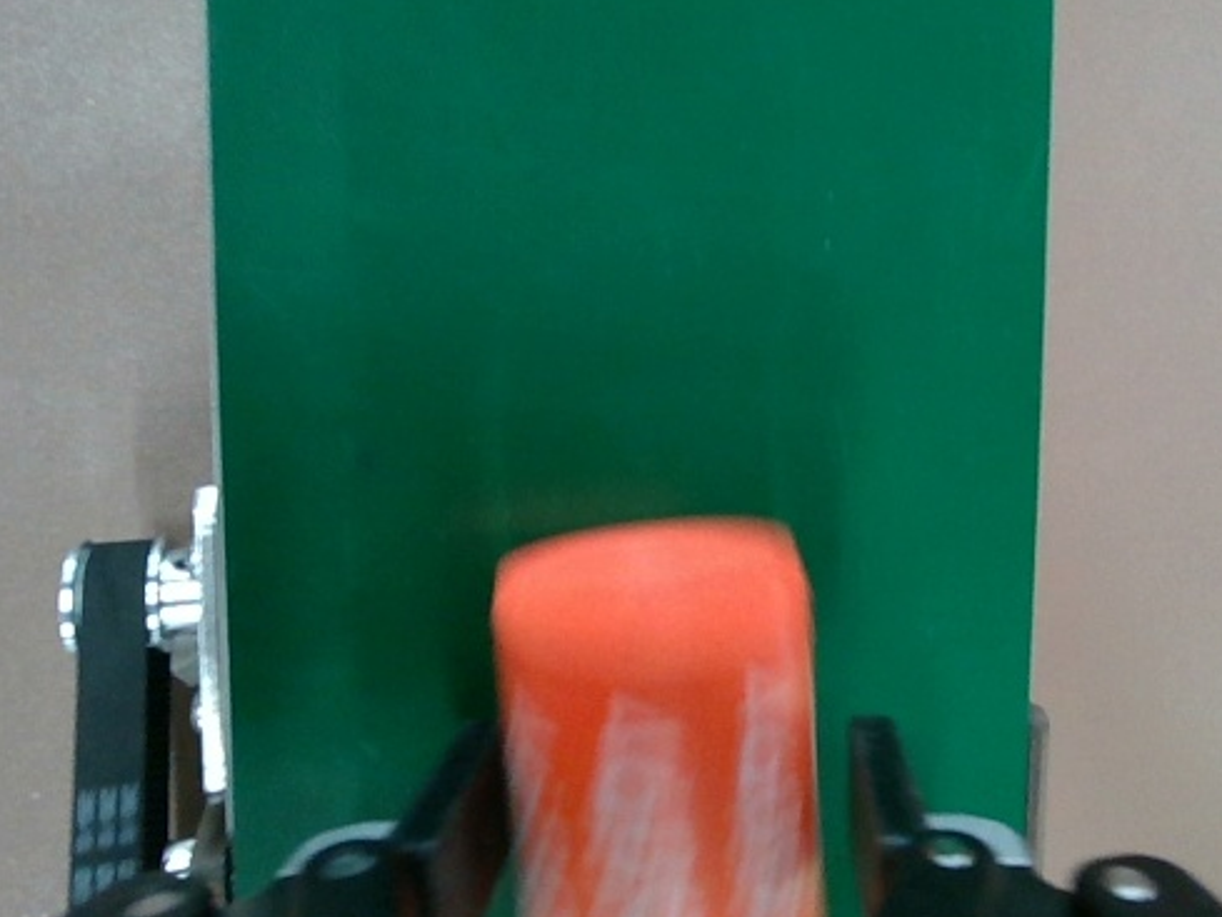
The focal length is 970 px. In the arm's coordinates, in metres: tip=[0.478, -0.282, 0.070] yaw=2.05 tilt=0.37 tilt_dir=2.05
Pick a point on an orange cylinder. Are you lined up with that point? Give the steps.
Orange cylinder: at (653, 640)
Where the gripper would land: (681, 766)
Error right in the picture ≈ -0.016 m
Error up in the picture ≈ 0.037 m
Picture right, in the arm's axes = (cos(yaw), sin(yaw)) = (cos(2.05), sin(2.05)) = (-0.461, 0.887)
Picture up, in the arm's axes = (-sin(yaw), cos(yaw)) = (-0.887, -0.461)
Move = error right × picture right + error up × picture up = -0.016 × (-0.461, 0.887) + 0.037 × (-0.887, -0.461) = (-0.025, -0.031) m
Target = tip + move = (0.478, -0.282) + (-0.025, -0.031) = (0.453, -0.313) m
Length of the move = √((-0.025)² + (-0.031)²) = 0.040 m
Lined up (within 0.02 m)? 0.040 ≥ 0.02, so no
